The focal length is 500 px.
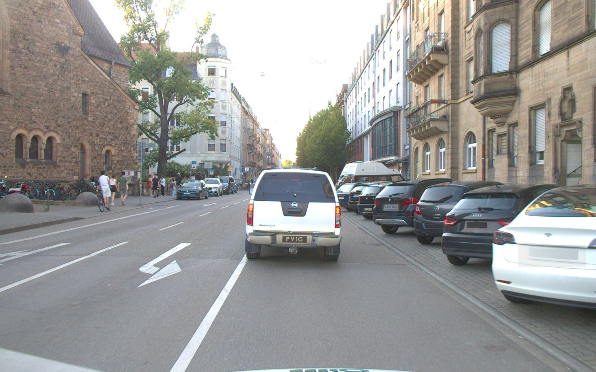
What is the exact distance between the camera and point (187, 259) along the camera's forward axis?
31.8 ft

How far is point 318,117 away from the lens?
77.3 metres

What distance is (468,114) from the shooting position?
2621 centimetres

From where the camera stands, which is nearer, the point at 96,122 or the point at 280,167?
the point at 280,167

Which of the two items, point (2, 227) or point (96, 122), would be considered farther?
point (96, 122)

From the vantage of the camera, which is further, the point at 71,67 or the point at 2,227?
the point at 71,67

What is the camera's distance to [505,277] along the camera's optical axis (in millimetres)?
5842

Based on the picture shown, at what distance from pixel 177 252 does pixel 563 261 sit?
24.7ft

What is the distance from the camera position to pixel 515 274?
18.6ft

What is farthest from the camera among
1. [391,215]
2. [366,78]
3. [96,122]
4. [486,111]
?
[366,78]

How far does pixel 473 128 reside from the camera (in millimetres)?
25552

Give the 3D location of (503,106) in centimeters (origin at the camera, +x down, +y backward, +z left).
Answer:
(-305, -2099, -841)

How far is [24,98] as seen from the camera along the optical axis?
29.9 metres

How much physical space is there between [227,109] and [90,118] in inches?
1583

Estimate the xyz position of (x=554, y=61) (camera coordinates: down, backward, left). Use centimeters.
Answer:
(-407, -1757, -881)

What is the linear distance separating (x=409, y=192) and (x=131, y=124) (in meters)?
31.9

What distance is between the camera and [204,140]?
244 ft

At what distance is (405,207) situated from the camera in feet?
46.1

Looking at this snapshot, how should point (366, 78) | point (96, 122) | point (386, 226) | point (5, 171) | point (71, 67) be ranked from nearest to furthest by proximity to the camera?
point (386, 226)
point (5, 171)
point (71, 67)
point (96, 122)
point (366, 78)

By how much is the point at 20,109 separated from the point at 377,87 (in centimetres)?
3745

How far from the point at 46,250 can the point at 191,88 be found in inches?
1963

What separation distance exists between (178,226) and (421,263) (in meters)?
8.96

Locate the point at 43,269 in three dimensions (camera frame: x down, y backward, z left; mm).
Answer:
(1376, -8352, 4314)
